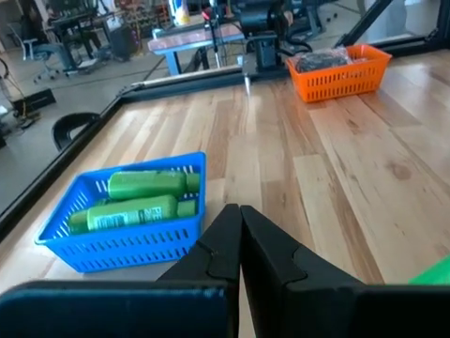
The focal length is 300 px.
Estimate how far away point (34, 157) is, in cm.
290.4
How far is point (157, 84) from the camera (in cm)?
79.7
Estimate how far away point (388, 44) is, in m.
0.682
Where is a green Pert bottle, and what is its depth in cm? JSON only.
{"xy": [139, 211], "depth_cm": 27.6}
